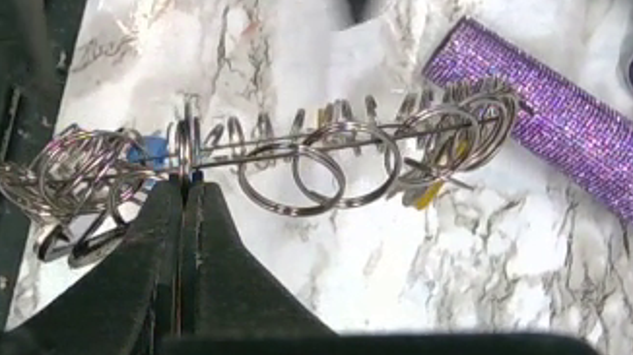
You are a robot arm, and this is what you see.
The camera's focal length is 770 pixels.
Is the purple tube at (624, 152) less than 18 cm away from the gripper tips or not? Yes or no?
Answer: no
